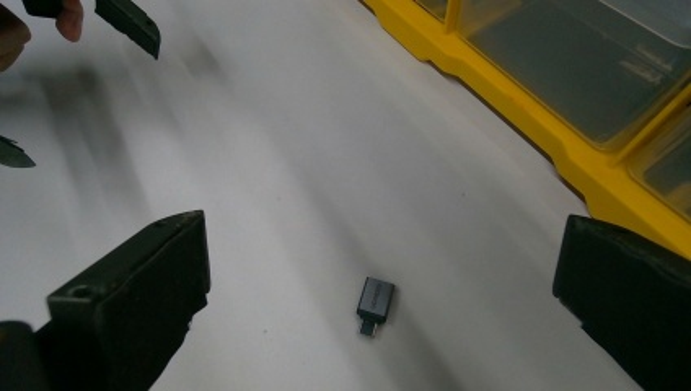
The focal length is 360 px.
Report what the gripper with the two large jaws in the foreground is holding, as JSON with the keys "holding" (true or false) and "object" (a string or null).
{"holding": false, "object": null}

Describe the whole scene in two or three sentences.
A pale, smooth surface is seen from above, with a small dark grey adapter lying on it and a yellow-framed case with clear compartments at the upper right. Two dark gripper jaws reach in from the left and right edges. At the upper left, part of a hand and some dark gripper-like pieces are visible.

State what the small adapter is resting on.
The small adapter is resting on a pale, smooth surface.

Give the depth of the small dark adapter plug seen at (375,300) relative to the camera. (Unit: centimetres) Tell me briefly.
From the lens, the small dark adapter plug seen at (375,300) is about 16.9 centimetres away.

